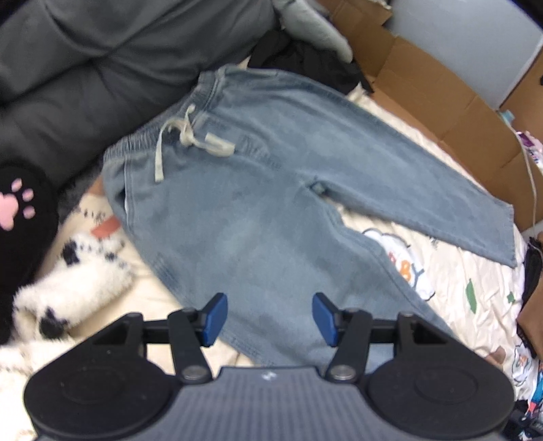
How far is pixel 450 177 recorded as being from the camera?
56.0cm

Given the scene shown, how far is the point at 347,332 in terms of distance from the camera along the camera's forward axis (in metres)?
0.081

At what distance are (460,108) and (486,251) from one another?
1.502ft

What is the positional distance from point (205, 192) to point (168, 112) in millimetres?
207

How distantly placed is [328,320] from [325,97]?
21.33 inches

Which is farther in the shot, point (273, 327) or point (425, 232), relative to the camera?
point (425, 232)

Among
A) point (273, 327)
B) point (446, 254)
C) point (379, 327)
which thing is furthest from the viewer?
point (446, 254)

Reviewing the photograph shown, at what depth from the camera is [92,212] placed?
0.344 m

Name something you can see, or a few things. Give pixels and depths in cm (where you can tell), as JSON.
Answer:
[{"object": "grey sofa", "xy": [85, 68]}, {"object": "cream printed bedsheet", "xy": [451, 288], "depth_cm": 45.2}]

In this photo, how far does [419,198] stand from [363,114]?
24.0 centimetres

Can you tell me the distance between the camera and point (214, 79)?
460 mm

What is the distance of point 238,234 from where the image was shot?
396 millimetres

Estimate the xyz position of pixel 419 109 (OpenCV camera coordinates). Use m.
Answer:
(0.502, -0.430, 0.700)

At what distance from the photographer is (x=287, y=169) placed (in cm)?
45.0

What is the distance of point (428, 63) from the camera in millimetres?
564

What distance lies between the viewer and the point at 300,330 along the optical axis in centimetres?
36.1

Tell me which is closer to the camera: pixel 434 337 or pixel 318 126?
pixel 434 337

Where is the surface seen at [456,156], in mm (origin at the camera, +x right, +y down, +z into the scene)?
(620, -259, 670)
